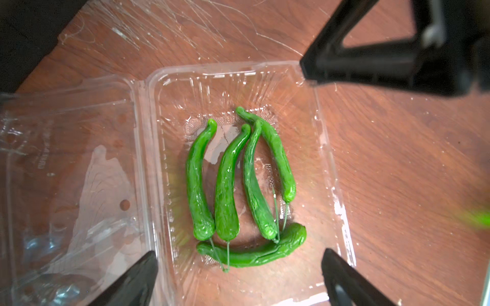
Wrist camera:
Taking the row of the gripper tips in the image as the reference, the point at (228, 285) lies below it.
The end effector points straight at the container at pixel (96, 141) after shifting 14cm to the left and 3cm up.
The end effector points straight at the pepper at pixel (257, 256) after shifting 1cm to the right and 6cm down.
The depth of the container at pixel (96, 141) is 16cm.
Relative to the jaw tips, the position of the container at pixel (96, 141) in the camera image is higher.
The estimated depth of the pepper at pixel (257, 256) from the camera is 16cm.
